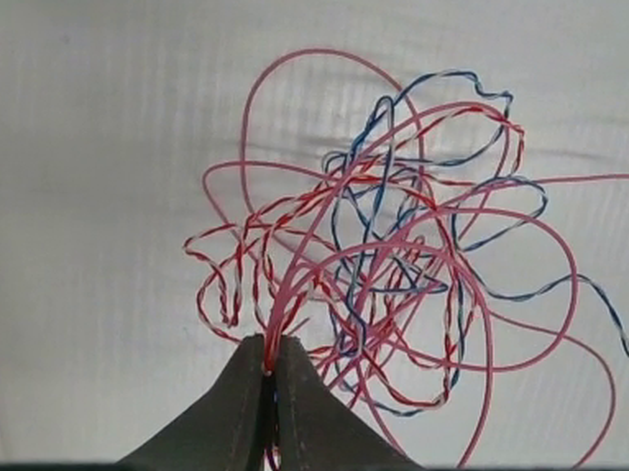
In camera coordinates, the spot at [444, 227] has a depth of 23.0 cm.
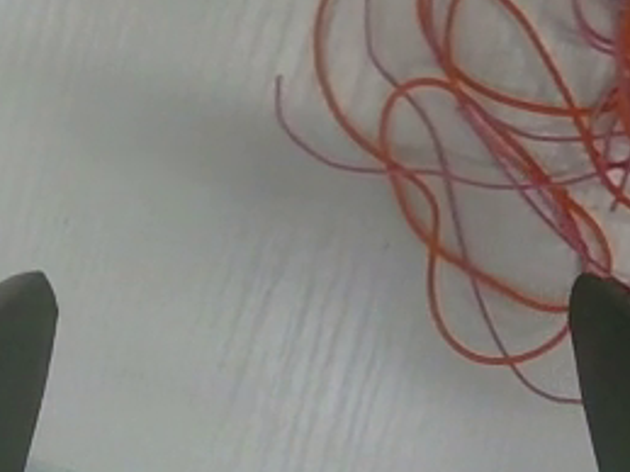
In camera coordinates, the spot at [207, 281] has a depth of 26.0 cm.
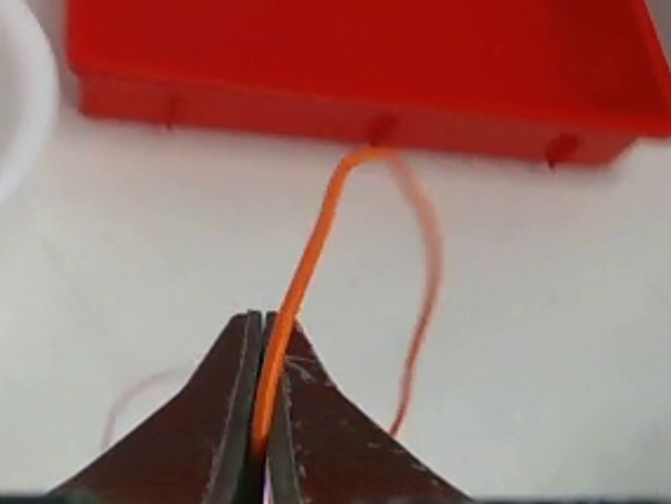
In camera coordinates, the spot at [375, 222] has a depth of 61.7 cm.
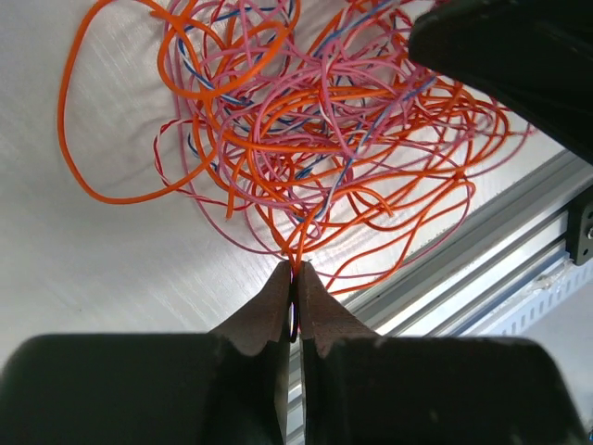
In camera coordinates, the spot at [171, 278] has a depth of 15.7 cm.
